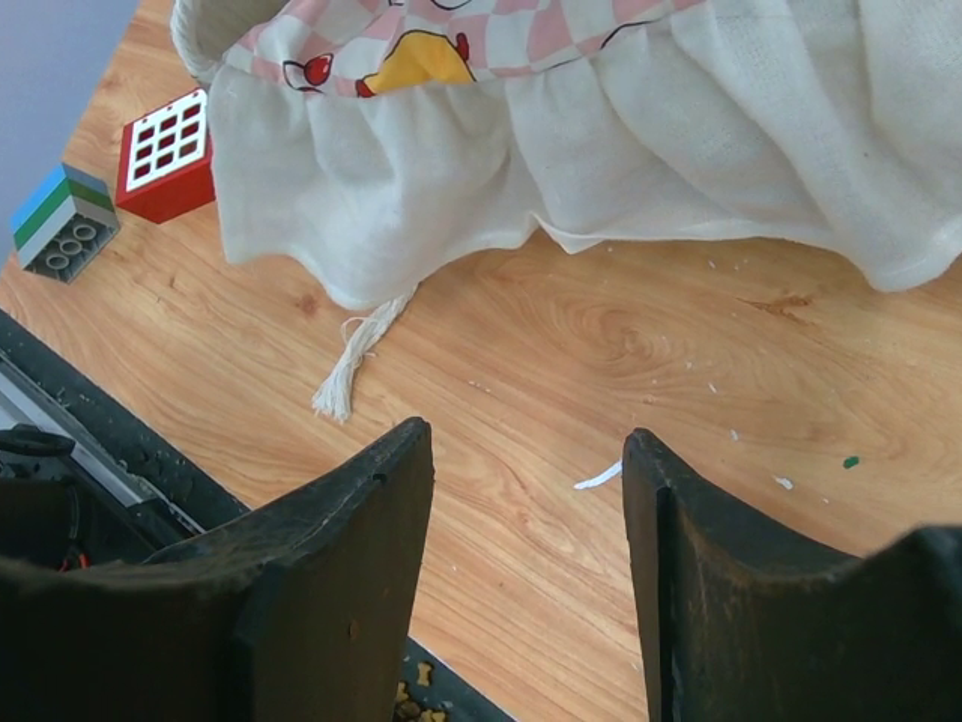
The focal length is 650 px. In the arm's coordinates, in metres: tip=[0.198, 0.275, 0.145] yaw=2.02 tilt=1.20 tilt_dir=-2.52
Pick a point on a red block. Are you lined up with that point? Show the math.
Red block: at (166, 149)
Where the gripper would land, going straight down: (672, 483)
Offset right in the picture: about -0.311 m
Offset up in the picture: about 0.224 m
Picture right, in the arm's axes = (cos(yaw), sin(yaw)) = (cos(2.02), sin(2.02)) = (-0.434, 0.901)
Picture up, in the arm's axes = (-sin(yaw), cos(yaw)) = (-0.901, -0.434)
Move = offset right * picture right + offset up * picture up = -0.311 * (-0.434, 0.901) + 0.224 * (-0.901, -0.434) = (-0.067, -0.377) m
Target = tip + move = (0.198, 0.275) + (-0.067, -0.377) = (0.131, -0.102) m
Length of the move = sqrt((-0.067)^2 + (-0.377)^2) = 0.383 m
Lined up (within 0.02 m)? 0.383 >= 0.02, so no
